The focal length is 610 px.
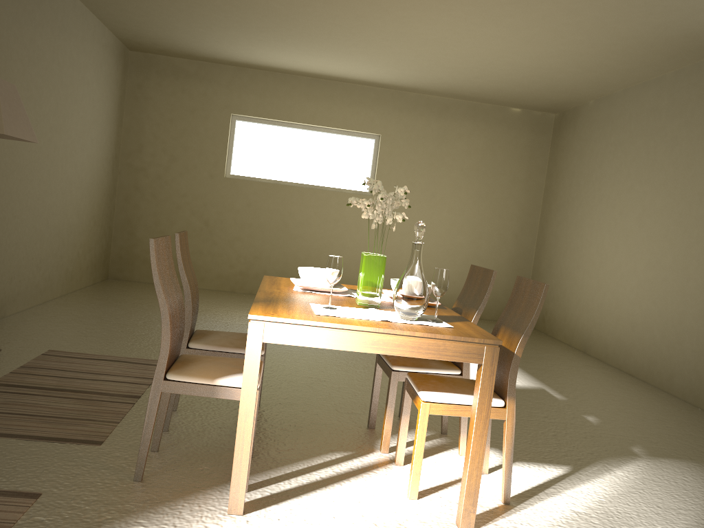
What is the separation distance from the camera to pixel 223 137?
8.11m

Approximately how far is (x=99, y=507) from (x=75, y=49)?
515cm

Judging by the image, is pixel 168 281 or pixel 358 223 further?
pixel 358 223

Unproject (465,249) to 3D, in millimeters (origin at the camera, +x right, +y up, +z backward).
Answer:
(1590, 208, -8570)

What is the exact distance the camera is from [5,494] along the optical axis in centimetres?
230

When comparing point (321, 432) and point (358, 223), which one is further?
point (358, 223)

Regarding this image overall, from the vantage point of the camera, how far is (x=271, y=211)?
8.25 meters

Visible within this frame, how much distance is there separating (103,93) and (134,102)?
0.91m

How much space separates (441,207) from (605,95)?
8.15ft

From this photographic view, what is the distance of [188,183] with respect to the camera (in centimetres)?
811

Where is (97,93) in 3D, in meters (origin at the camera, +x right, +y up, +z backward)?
(-2.86, 1.92, -6.86)

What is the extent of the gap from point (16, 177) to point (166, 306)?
3.42 m

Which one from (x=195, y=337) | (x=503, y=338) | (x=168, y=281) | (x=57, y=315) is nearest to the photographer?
(x=168, y=281)

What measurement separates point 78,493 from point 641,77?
6.27 m

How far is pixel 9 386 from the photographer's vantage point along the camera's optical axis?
349cm

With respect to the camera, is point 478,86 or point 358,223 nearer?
point 478,86

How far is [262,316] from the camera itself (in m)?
2.31

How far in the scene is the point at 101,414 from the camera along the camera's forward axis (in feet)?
10.6

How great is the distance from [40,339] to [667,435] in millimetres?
4563

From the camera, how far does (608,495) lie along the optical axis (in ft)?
9.87

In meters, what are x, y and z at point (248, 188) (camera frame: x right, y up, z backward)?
(-1.39, 1.02, -8.20)

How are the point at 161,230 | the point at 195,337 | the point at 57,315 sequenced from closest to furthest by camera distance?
the point at 195,337 < the point at 57,315 < the point at 161,230

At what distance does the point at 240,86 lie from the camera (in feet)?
26.5
